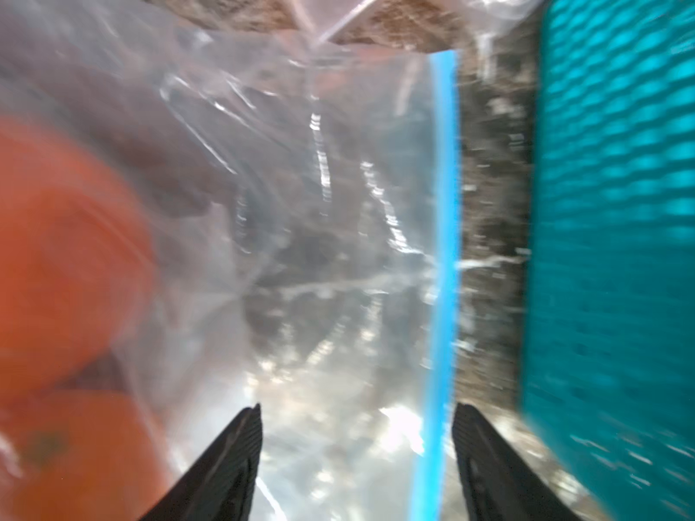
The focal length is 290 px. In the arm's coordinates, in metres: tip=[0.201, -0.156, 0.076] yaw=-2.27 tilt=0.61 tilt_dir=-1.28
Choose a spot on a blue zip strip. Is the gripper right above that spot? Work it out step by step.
Blue zip strip: at (442, 225)
Where the gripper would land: (309, 358)
Offset right in the picture: about 0.083 m
Offset up in the picture: about 0.069 m
Picture right, in the arm's axes = (cos(yaw), sin(yaw)) = (cos(-2.27), sin(-2.27)) = (-0.644, -0.765)
Picture up, in the arm's axes = (-sin(yaw), cos(yaw)) = (0.765, -0.644)
Move = offset right * picture right + offset up * picture up = 0.083 * (-0.644, -0.765) + 0.069 * (0.765, -0.644) = (-0.001, -0.108) m
New position = tip + move = (0.201, -0.156) + (-0.001, -0.108) = (0.200, -0.264) m
Distance to move = sqrt((-0.001)^2 + (-0.108)^2) = 0.108 m
Lined up (within 0.02 m)? 0.108 >= 0.02, so no
